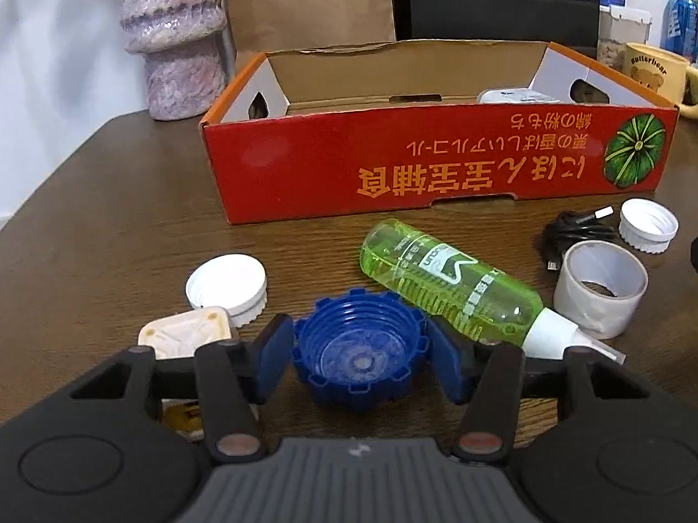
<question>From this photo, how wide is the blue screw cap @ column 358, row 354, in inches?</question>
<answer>1.9 in or so.</answer>
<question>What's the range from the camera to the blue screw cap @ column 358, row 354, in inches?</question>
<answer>Looks like 6.0 in.</answer>
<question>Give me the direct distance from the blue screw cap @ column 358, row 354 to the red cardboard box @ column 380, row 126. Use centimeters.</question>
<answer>Roughly 13.0 cm.</answer>
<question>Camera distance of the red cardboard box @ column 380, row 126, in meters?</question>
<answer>I'd estimate 0.230 m.</answer>
